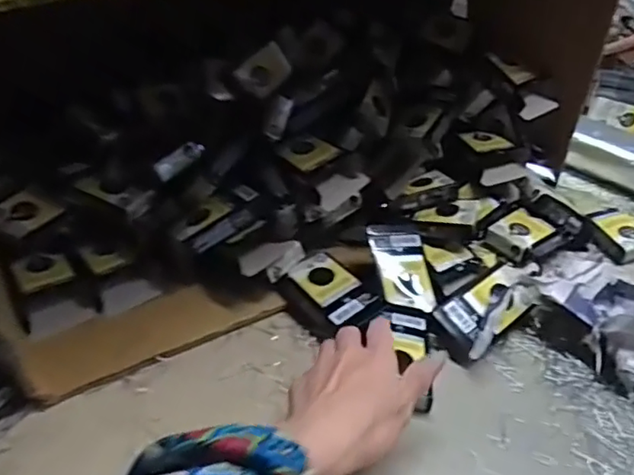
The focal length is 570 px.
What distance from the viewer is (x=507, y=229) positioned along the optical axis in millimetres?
586

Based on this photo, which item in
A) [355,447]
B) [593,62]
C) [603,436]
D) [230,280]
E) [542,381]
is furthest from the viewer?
[593,62]

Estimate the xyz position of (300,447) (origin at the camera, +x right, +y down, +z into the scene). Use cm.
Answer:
(-0.9, 11.6, 31.9)

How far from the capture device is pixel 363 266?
23.08 inches

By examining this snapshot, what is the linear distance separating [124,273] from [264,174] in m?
0.162

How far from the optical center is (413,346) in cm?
48.5

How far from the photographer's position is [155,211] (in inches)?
21.96

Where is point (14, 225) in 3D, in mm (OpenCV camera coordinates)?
(-270, -11, 534)

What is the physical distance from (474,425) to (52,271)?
0.401 m

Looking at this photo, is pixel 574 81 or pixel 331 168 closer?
pixel 331 168

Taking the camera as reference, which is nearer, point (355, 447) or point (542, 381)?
point (355, 447)

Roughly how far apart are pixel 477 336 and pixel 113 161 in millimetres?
373

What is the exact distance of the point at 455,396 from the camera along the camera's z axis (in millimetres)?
466

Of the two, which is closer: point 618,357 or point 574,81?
point 618,357

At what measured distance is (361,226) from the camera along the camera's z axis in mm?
637

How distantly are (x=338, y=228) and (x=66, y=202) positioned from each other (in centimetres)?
26.2

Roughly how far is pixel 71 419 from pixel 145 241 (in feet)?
0.573

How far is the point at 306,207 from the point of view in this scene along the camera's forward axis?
561 millimetres

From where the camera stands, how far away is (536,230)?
0.583 m

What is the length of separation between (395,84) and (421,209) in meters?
0.214

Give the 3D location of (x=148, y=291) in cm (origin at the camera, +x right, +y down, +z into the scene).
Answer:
(-15.9, 5.1, 55.7)

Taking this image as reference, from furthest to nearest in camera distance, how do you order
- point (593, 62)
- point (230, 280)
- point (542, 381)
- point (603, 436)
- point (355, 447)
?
point (593, 62)
point (230, 280)
point (542, 381)
point (603, 436)
point (355, 447)

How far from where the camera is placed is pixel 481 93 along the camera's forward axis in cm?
65.9
